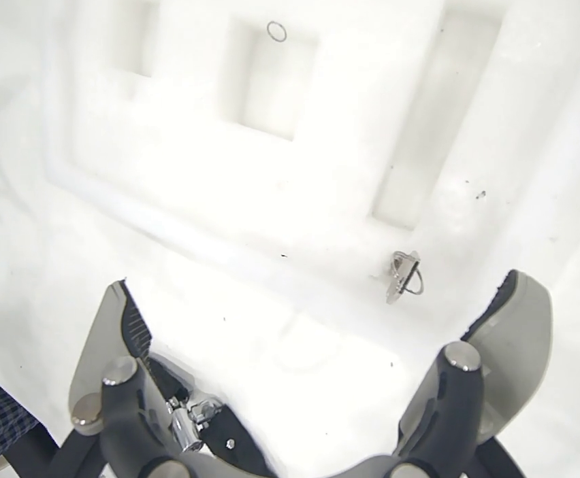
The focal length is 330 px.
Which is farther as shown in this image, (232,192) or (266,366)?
(266,366)

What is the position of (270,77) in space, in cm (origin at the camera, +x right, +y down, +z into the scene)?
(-1.1, -8.0, 16.6)

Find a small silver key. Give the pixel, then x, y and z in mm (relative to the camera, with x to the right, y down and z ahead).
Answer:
(402, 272), at (50, 15, 146)

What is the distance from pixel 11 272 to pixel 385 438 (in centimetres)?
44.5

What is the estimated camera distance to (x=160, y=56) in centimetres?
18.8

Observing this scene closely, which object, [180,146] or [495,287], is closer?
[495,287]

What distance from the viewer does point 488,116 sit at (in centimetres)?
12.6

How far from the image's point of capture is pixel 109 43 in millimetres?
202

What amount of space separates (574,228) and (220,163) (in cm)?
18.6

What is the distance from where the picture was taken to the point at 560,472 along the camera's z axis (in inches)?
6.67

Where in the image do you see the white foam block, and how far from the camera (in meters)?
(357,122), 0.151 meters

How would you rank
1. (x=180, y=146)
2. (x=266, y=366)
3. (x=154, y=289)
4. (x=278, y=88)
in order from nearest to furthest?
(x=278, y=88) < (x=180, y=146) < (x=266, y=366) < (x=154, y=289)

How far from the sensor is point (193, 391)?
28.3 centimetres

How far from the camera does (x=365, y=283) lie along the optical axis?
15.6 cm

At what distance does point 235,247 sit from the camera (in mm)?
184

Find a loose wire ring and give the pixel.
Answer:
[277, 30]

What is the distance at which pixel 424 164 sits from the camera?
0.472 feet

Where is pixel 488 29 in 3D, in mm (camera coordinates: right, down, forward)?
(76, -81, 122)

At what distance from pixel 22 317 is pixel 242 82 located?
1.392ft

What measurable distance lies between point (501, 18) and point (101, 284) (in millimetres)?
348
